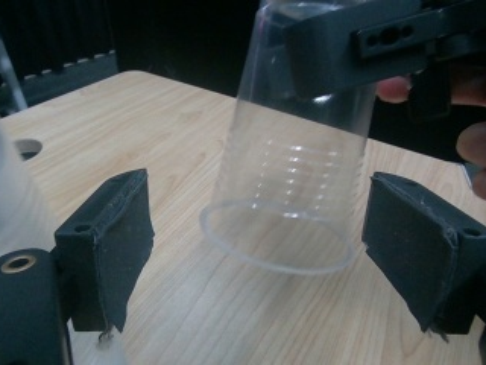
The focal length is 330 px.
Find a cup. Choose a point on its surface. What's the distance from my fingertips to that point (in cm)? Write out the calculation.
Where the fingertips would meet: pixel (256, 204), depth ≈ 11.4 cm
Cup: pixel (252, 212), depth ≈ 12.4 cm
Ahead = object depth − fingertip depth = 12.4 − 11.4 = 1.0 cm
Right of the fingertips ≈ 0.0 cm
Down from the fingertips ≈ 0.3 cm
Distance = √(ahead² + right² + down²) = √(1.0² + 0.0² + 0.3²) = 1.0 cm
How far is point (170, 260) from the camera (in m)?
0.240
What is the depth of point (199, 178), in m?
0.319
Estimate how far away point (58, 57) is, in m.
2.102
